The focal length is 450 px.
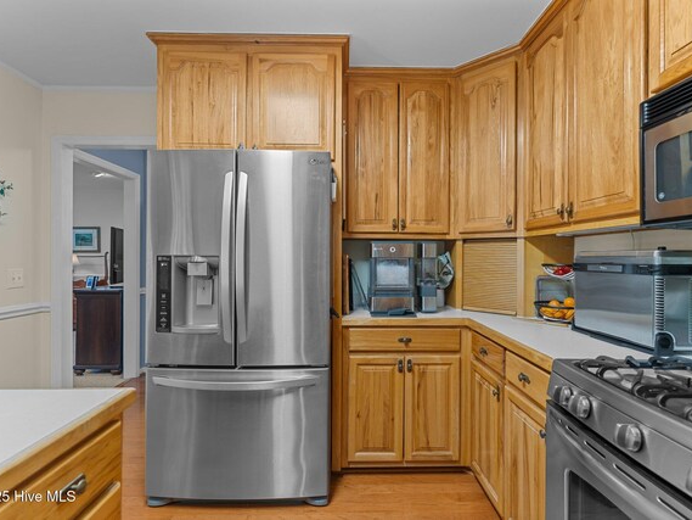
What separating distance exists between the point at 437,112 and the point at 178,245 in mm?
1748

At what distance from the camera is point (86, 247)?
7.97 meters

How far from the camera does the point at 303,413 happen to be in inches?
87.4

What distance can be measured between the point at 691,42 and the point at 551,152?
91 centimetres

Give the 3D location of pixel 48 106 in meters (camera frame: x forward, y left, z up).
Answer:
(3.25, 2.11, 1.08)

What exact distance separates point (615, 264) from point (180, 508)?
7.45ft

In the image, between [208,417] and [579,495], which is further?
[208,417]

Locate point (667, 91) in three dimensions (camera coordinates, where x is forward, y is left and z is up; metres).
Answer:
(1.23, -0.88, 0.46)

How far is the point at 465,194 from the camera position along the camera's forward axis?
2.79 metres

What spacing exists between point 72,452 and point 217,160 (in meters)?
1.53

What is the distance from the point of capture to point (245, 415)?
2198mm

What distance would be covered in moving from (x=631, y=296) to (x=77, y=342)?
5.09m

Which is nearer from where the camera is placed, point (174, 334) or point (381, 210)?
point (174, 334)

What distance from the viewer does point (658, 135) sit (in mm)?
1268

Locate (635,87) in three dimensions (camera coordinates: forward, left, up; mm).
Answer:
(1498, -966, 576)

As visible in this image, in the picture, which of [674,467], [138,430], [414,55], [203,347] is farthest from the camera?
[138,430]

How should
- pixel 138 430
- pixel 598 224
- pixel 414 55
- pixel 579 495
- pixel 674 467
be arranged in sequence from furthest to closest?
1. pixel 138 430
2. pixel 414 55
3. pixel 598 224
4. pixel 579 495
5. pixel 674 467

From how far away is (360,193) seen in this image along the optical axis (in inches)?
111

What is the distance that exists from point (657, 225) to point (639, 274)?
1.22ft

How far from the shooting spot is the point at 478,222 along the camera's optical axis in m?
2.71

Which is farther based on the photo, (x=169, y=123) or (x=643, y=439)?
(x=169, y=123)

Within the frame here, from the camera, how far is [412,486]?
8.12 ft

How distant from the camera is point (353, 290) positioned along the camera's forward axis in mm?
3074
